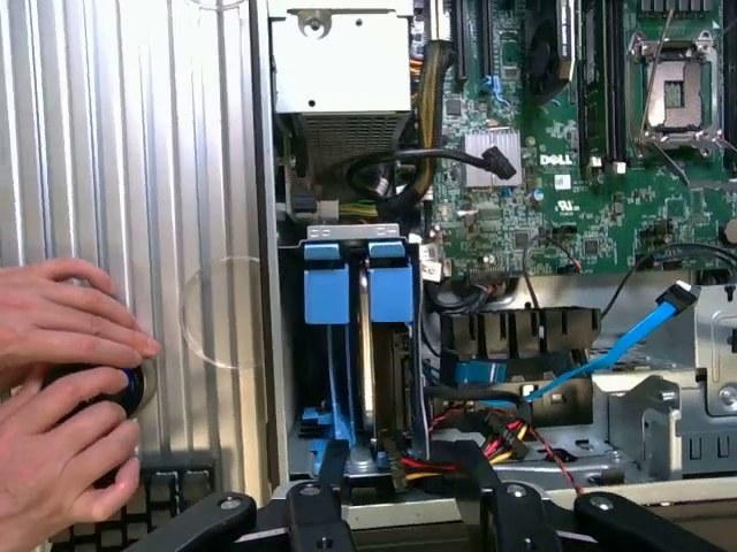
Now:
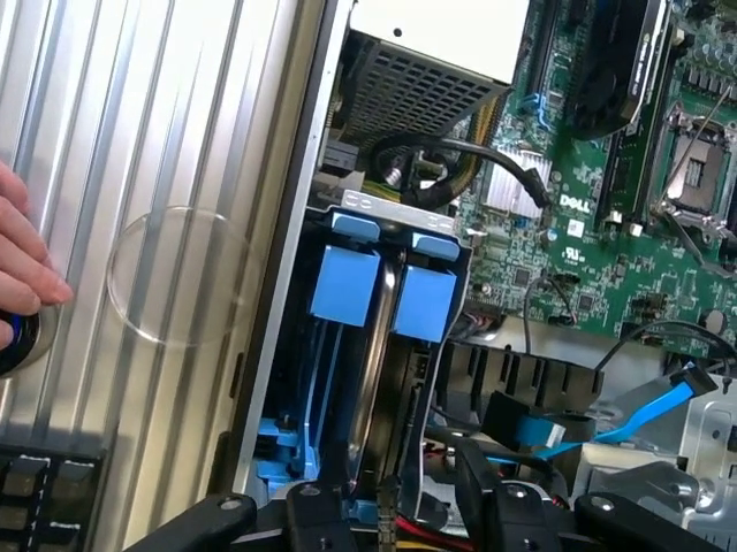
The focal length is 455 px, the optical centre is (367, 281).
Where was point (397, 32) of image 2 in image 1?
[312, 103]
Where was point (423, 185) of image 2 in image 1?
[398, 190]
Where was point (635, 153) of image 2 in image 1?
[597, 98]
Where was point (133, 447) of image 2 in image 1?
[234, 453]
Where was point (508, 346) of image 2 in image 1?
[527, 304]
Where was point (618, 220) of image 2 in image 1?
[599, 164]
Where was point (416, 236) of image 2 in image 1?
[370, 245]
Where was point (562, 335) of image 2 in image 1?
[578, 281]
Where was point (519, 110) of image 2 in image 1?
[480, 94]
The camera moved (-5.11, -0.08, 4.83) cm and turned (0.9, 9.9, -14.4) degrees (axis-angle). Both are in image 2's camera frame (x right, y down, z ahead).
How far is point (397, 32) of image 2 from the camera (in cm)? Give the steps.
In image 1: (312, 103)
Lens distortion: small
Without the rotation = (312, 103) rotated by (-0.9, -9.9, 14.4) degrees = (278, 88)
Disparity in x = 278 - 397 = -119 px
Pixels from centre = 278 - 367 = -89 px
Depth = (focal length * move right - pixels from centre * move ahead) / disparity = (455 * (-5.11) - (-89) * 4.83) / (-119) = (-2325.05 - (-429.87)) / (-119) = -1895.18 / (-119) = 15.9 cm
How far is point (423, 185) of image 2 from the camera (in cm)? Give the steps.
In image 1: (398, 190)
Lens distortion: small
Without the rotation = (398, 190) rotated by (-0.9, -9.9, 14.4) degrees = (341, 198)
Disparity in x = 341 - 423 = -82 px
Pixels from centre = 341 - 367 = -26 px
Depth = (focal length * move right - pixels from centre * move ahead) / disparity = (455 * (-5.11) - (-26) * 4.83) / (-82) = (-2325.05 - (-125.58)) / (-82) = -2199.47 / (-82) = 26.8 cm
